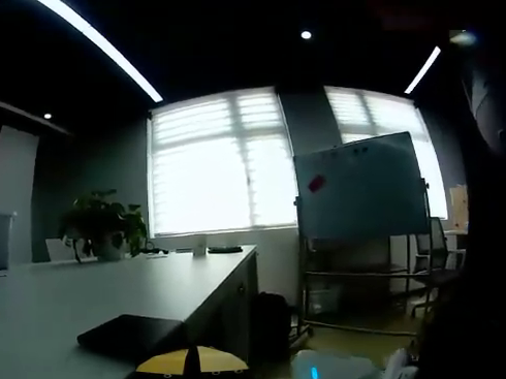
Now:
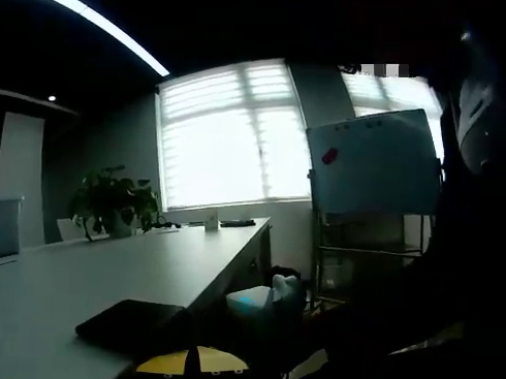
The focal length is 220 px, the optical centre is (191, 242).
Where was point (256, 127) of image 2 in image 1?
[245, 155]
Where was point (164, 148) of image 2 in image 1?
[154, 174]
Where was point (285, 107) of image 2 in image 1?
[274, 136]
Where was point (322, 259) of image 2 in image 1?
[309, 285]
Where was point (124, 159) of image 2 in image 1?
[115, 183]
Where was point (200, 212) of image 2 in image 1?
[188, 239]
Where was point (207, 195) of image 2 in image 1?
[194, 222]
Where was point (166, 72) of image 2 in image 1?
[160, 98]
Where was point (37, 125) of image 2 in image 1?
[31, 142]
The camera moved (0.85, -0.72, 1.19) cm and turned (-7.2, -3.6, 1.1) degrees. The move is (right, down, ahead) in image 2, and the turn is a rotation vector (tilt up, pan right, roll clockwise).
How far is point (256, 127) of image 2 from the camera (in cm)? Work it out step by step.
Same point in image 1: (245, 155)
Lens distortion: too large to triangulate
Estimated depth ≈ 206.2 cm
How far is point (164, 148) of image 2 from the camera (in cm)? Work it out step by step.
Same point in image 1: (154, 174)
Lens distortion: too large to triangulate
Estimated depth ≈ 251.2 cm
